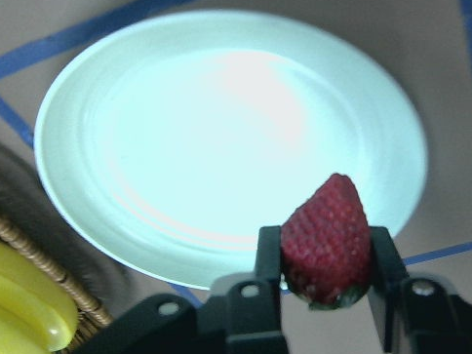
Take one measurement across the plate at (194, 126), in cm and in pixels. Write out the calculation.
True size: about 18.4 cm
Opposite edges: (46, 190), (401, 90)
Size in the image = sqrt((401 - 46)^2 + (190 - 90)^2) = 369 px
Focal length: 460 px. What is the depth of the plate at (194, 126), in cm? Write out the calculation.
Depth = focal length * true size / size in the image = 460 * 18.4 / 369 = 22.9 cm
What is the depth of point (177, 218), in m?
0.280
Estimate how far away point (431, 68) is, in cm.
22.4
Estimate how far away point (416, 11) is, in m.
0.205
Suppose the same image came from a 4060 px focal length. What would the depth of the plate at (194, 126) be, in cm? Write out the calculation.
Depth = focal length * true size / size in the image = 4060 * 18.4 / 369 = 202.4 cm
